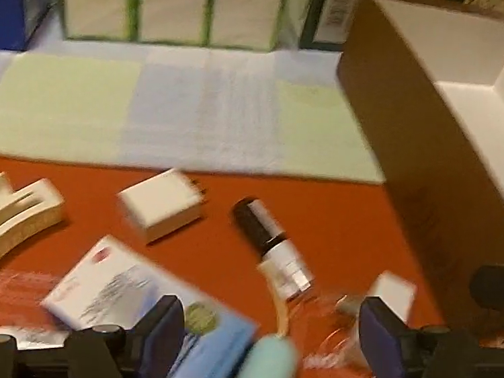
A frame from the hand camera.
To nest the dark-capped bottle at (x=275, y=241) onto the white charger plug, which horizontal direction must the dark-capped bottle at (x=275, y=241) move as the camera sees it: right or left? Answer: Left.
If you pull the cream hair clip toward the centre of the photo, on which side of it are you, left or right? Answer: Right.
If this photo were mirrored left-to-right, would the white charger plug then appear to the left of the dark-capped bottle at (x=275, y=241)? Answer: No.
